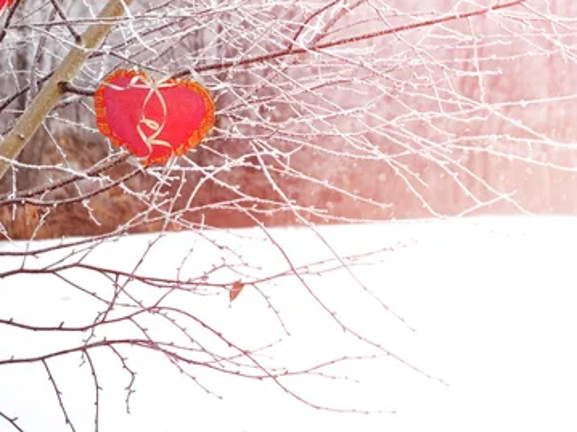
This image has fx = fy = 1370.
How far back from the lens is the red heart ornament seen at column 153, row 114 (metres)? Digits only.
1.69
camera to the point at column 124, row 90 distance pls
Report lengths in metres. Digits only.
1.71
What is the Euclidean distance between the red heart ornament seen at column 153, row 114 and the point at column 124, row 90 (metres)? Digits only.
0.05
